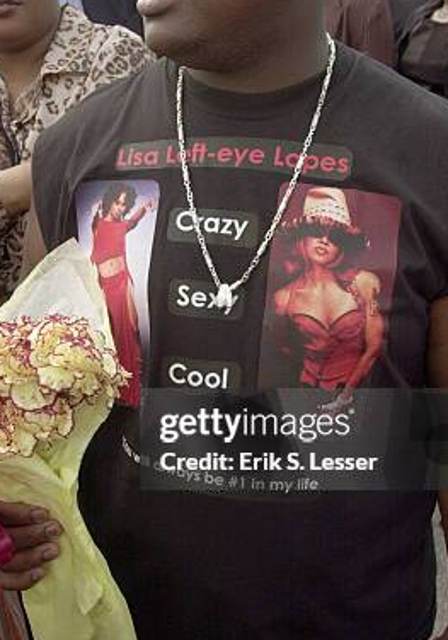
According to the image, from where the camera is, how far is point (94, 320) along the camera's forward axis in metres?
1.21

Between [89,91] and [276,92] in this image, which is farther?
[89,91]

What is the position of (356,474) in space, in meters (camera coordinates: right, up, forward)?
(0.19, -0.22, 1.35)

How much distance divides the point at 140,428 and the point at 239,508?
18cm

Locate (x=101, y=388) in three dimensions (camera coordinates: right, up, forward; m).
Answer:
(-0.15, -0.08, 1.16)

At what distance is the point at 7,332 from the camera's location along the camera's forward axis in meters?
1.13

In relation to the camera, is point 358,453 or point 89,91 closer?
point 358,453

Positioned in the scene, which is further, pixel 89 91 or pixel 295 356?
pixel 89 91

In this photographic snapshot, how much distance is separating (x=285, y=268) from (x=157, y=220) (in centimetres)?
20

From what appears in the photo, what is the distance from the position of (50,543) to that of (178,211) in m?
0.48

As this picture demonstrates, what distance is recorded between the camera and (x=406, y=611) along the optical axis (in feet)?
4.89

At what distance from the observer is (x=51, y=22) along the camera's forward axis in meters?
2.21

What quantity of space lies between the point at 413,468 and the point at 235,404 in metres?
0.31

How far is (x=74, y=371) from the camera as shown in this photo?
110cm

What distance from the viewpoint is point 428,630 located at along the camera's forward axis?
157 cm

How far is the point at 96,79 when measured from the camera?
2131 millimetres

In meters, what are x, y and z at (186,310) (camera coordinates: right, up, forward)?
(-0.05, 0.01, 1.31)

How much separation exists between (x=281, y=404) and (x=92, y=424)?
26cm

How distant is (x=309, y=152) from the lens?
1.28 metres

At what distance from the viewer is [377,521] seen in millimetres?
1385

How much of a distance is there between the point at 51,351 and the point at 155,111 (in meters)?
0.45
